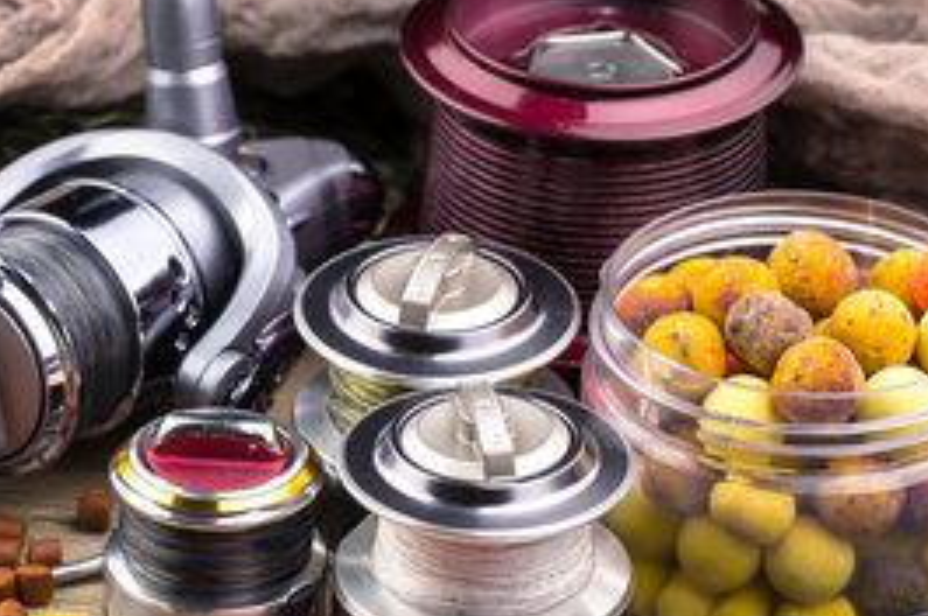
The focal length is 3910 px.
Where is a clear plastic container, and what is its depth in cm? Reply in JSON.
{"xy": [803, 477], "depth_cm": 66.7}
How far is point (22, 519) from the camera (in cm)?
72.6
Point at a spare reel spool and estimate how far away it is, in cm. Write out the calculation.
Position in the image: (593, 96)
Endpoints: (432, 138), (800, 43)
Apparent size = √((800 − 432)² + (138 − 43)²) = 380 px
Actual size ≈ 7.2 cm
Distance from the camera = focal length × actual size / apparent size = 3910 × 7.2 / 380 = 74.1 cm
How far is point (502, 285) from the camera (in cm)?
70.2
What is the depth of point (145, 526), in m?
0.670
